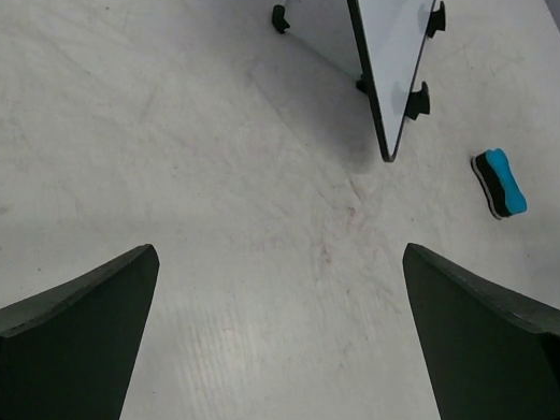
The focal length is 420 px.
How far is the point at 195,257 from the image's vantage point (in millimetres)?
255

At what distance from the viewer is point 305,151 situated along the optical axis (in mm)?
327

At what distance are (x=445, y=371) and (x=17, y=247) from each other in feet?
0.680

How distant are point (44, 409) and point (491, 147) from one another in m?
0.502

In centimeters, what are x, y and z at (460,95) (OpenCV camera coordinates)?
(21.3, -13.8, 47.8)

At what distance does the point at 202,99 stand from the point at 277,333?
17.2cm

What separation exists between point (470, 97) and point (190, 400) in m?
0.452

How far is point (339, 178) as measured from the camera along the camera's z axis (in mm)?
334

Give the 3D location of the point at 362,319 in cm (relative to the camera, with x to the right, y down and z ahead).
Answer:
(6.0, 7.9, 30.0)

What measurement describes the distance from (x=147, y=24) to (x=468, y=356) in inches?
11.68

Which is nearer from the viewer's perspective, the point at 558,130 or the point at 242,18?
the point at 242,18

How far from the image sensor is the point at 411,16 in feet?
1.182

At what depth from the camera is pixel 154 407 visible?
0.712 feet

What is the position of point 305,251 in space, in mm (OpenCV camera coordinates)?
(18, 29, 295)

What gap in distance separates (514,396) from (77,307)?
0.300 feet

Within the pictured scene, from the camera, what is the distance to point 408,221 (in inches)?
14.15

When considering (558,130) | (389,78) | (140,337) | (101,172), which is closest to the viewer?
(140,337)

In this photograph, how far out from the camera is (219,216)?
0.272 meters

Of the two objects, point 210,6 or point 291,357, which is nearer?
point 291,357

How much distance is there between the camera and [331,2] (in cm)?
41.7

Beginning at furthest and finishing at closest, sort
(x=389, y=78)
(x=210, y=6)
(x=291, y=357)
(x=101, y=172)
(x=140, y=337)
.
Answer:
(x=210, y=6) > (x=389, y=78) > (x=291, y=357) > (x=101, y=172) > (x=140, y=337)

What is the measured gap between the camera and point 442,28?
18.46 inches

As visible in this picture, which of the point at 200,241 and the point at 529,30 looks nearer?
the point at 200,241
